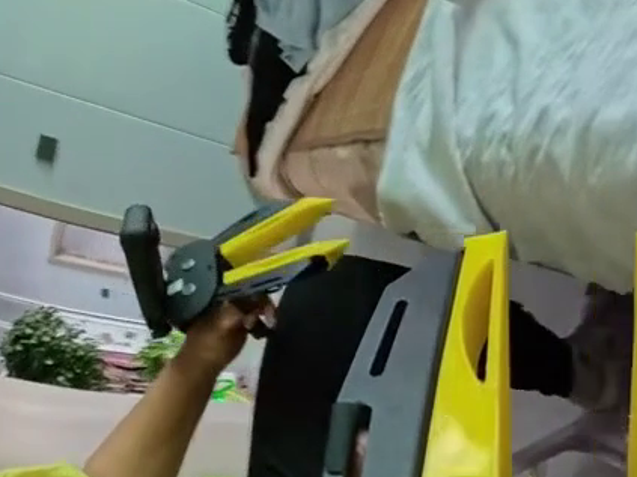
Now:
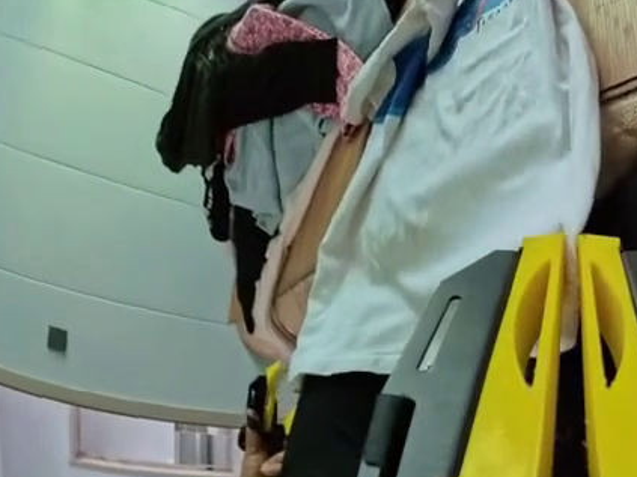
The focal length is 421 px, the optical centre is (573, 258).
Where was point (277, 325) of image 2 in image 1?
[285, 181]
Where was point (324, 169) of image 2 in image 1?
[382, 9]
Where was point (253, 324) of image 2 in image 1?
[257, 167]
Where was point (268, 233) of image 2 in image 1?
[293, 70]
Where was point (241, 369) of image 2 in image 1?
[238, 198]
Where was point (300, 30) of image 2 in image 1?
out of view
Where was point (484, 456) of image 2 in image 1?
moved
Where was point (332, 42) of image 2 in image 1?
out of view
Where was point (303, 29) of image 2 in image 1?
out of view
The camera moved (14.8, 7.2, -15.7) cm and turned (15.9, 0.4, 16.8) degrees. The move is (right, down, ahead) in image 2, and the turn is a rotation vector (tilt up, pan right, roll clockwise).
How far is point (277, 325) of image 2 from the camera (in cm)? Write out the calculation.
Match in image 1: (285, 181)
Lens distortion: too large to triangulate
Depth ≈ 99.5 cm
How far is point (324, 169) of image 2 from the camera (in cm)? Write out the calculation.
Match in image 1: (382, 9)
Lens distortion: too large to triangulate
Depth ≈ 87.9 cm
